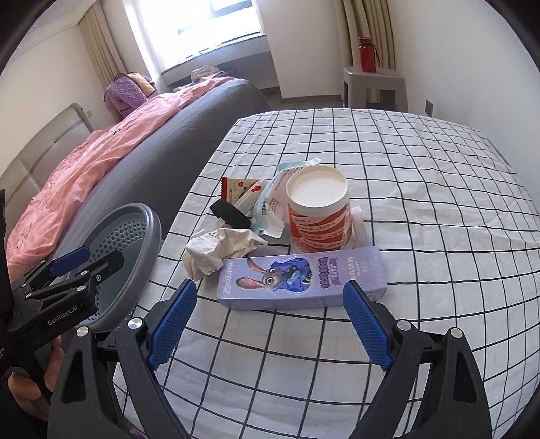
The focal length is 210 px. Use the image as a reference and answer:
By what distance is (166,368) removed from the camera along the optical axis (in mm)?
160

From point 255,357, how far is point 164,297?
0.131m

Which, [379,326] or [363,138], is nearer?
[379,326]

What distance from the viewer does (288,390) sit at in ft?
0.443

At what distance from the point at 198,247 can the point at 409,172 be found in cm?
30.9

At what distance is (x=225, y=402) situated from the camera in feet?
0.439

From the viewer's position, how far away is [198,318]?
0.196m

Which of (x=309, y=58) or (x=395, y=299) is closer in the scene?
(x=395, y=299)

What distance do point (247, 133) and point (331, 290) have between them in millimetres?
390

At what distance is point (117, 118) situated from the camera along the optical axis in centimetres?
138.4

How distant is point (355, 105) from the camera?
30.36 inches

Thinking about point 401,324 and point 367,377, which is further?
point 367,377

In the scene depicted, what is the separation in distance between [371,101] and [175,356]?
118.0 cm

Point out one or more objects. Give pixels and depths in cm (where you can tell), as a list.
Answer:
- grey waste basket (148, 236): 26.2 cm
- checked tablecloth (421, 202): 22.0 cm
- red-and-white paper cup (317, 216): 15.9 cm
- purple rabbit-print box (300, 282): 16.9 cm
- black band (231, 212)

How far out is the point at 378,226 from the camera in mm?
218

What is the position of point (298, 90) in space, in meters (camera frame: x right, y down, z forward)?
(0.269, -1.284, 1.644)

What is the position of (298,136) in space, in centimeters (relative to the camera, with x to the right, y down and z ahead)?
(5.7, -18.2, 39.0)

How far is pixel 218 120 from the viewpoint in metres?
0.731
